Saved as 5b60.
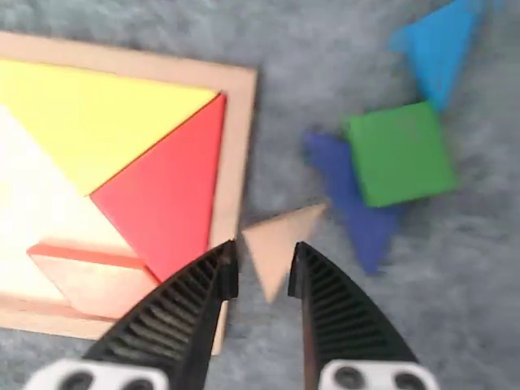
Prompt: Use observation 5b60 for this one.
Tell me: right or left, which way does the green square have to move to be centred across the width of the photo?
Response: left

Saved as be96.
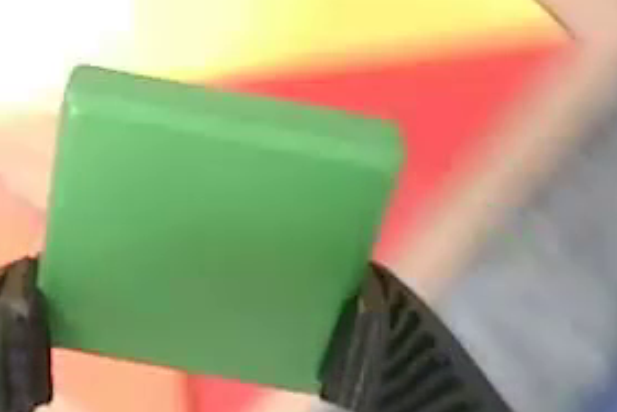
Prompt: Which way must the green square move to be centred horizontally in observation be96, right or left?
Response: right

